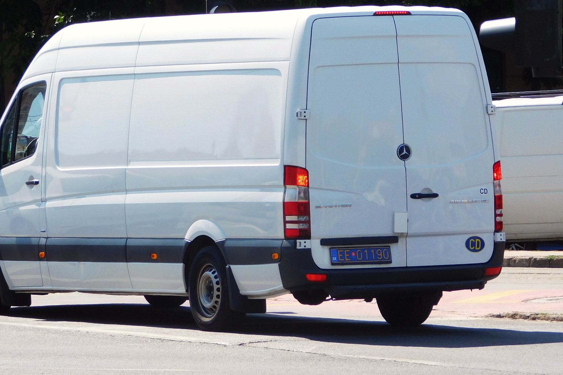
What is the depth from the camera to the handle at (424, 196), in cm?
4060.3
